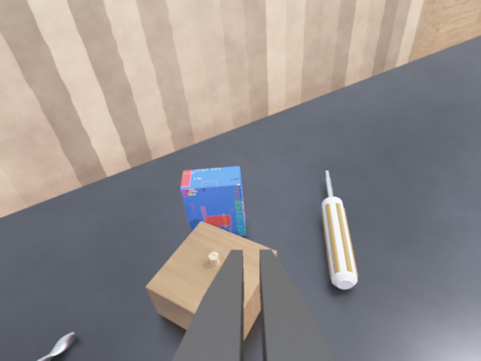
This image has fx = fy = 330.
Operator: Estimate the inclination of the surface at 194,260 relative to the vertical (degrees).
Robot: 90°
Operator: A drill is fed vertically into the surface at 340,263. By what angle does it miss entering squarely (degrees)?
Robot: 6°
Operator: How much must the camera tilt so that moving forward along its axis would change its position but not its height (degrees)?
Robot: 41°
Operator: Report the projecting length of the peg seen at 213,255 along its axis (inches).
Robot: 0.3 inches
